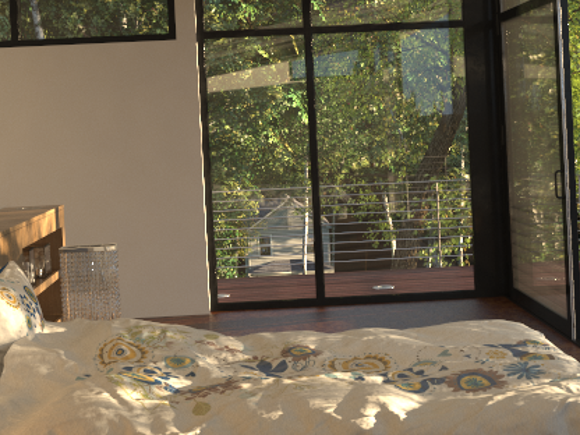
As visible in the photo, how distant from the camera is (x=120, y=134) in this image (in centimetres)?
880

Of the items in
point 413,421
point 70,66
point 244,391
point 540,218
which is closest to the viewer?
point 413,421

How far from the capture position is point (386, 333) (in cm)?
428

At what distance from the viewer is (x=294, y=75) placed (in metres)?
8.92

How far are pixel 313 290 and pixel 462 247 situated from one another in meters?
1.14

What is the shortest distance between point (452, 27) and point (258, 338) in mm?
5111

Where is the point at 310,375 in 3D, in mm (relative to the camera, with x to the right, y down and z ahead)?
(59, 461, 3643)

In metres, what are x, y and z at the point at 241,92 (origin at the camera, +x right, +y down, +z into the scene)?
(-0.35, -0.91, 8.91)

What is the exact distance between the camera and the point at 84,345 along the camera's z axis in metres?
4.02

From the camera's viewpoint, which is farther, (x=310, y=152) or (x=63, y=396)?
(x=310, y=152)

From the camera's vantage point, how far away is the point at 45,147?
8.78 metres

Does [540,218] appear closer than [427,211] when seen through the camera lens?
Yes

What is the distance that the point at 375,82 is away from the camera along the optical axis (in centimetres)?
894

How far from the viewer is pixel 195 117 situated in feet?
28.9

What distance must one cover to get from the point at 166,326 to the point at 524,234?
15.0 ft

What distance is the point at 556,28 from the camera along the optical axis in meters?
7.07

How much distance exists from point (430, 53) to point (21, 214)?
398 centimetres

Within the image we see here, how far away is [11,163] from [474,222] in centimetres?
337

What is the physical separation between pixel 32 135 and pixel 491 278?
348 cm

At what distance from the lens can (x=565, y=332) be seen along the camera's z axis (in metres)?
7.35

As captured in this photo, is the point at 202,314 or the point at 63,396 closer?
the point at 63,396

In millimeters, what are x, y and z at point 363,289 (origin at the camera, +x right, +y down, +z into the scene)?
(533, 520, 9047)

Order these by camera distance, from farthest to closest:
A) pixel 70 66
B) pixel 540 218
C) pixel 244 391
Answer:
pixel 70 66 → pixel 540 218 → pixel 244 391
